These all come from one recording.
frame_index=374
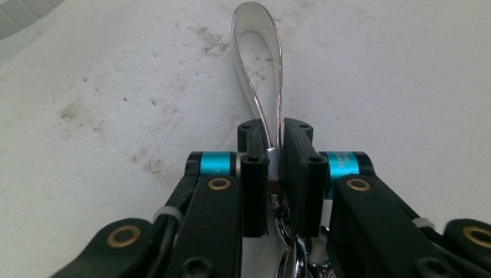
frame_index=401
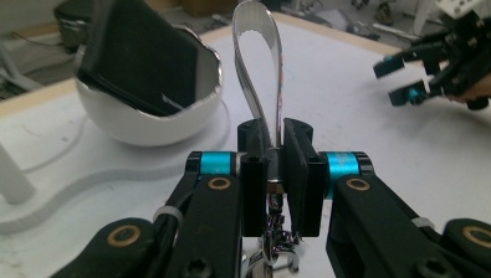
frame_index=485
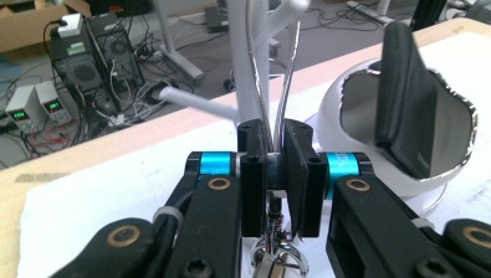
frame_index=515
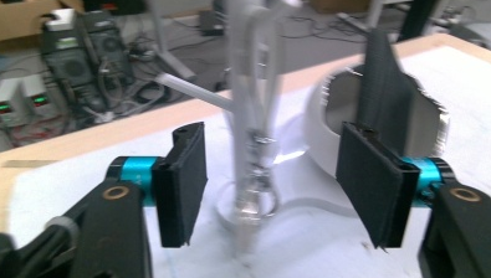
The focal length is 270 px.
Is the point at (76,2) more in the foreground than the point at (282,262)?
no

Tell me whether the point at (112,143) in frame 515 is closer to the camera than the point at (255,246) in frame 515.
no

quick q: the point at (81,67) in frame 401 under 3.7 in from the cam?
no

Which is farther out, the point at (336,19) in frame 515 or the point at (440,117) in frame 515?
That's the point at (336,19) in frame 515.

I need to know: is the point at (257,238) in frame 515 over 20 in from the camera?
no

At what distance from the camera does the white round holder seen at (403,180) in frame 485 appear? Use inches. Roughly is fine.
Looks like 8 in.

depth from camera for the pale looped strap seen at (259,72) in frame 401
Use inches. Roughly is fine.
It's 17 in away.

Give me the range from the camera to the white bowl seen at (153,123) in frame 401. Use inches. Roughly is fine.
Estimated at 9 in.

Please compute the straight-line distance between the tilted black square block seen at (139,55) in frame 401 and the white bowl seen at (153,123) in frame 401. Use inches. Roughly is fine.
roughly 2 in

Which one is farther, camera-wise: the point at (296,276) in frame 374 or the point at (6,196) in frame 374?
My answer is the point at (6,196) in frame 374.

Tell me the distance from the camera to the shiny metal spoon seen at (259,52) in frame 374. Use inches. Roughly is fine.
I'd estimate 5 in.

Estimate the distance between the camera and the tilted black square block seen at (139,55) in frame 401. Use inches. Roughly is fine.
It's roughly 9 in from the lens.

